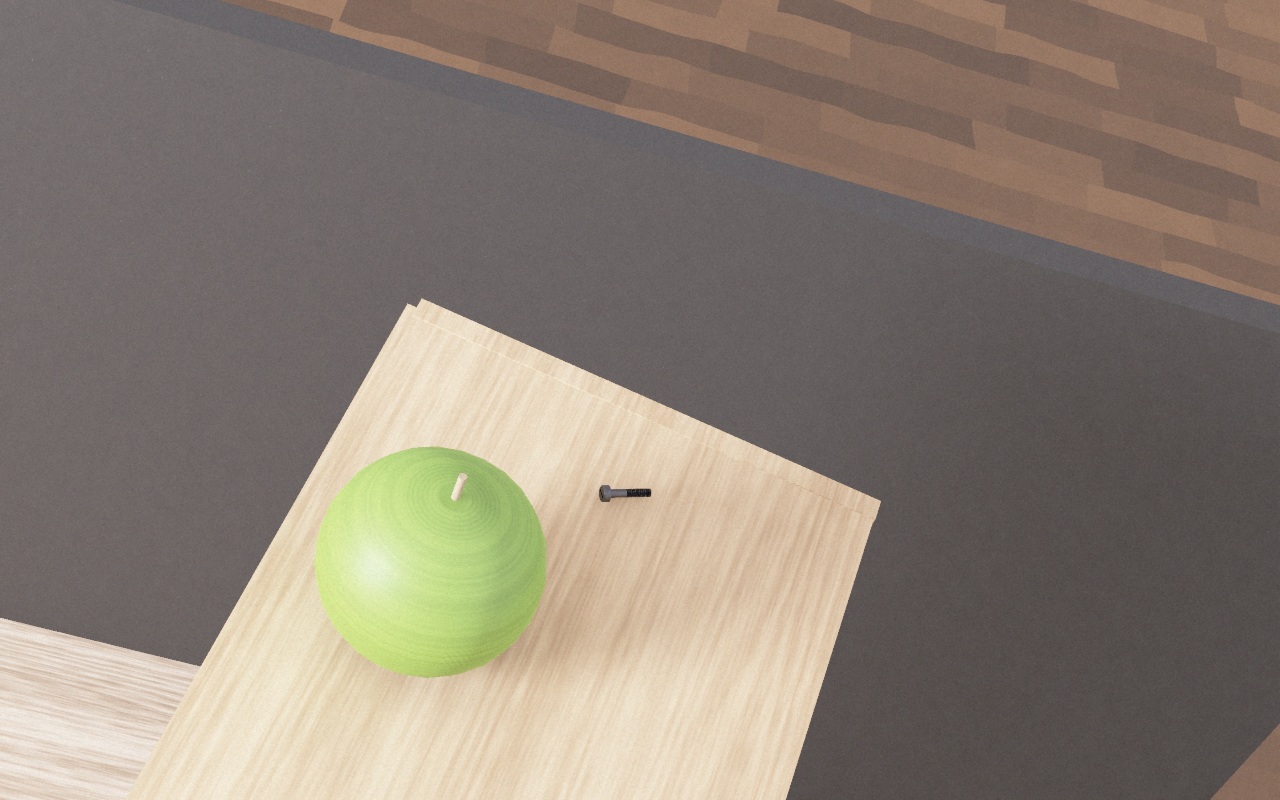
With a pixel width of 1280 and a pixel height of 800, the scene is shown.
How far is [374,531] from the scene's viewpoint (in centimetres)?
65.8

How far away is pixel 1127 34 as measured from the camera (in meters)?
3.372

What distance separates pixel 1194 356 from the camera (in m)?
1.101

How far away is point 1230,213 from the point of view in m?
3.164

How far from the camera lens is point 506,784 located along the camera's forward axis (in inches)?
26.86

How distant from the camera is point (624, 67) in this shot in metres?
2.992

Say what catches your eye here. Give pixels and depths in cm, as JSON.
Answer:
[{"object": "bolt", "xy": [621, 493], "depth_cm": 76.3}]

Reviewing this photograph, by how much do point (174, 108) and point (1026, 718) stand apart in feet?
2.016

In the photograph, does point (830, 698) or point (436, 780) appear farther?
point (830, 698)

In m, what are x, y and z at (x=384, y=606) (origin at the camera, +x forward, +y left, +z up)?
(0.656, 0.074, -0.059)

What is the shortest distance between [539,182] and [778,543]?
1.097 feet

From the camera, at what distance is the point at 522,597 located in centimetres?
66.9

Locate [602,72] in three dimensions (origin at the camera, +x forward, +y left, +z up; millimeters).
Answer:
(2973, 49, 428)

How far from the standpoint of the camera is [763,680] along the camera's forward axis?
28.93 inches

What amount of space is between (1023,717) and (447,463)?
0.734m

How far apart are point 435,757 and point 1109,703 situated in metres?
0.717

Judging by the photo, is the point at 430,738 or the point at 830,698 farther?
the point at 830,698

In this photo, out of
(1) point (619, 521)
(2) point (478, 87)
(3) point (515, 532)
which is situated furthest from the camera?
(2) point (478, 87)
